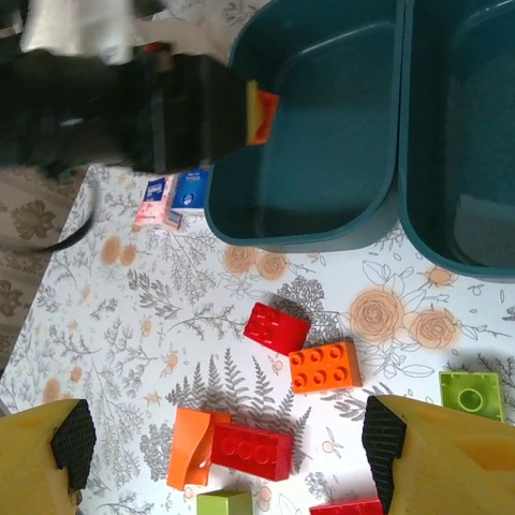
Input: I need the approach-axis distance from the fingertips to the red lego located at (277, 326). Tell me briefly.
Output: 21.8 centimetres more.
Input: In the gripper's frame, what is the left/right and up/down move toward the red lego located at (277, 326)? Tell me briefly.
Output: The gripper should go 4.4 centimetres right and 12.5 centimetres down.
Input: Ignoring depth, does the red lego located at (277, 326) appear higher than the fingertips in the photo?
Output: Yes.
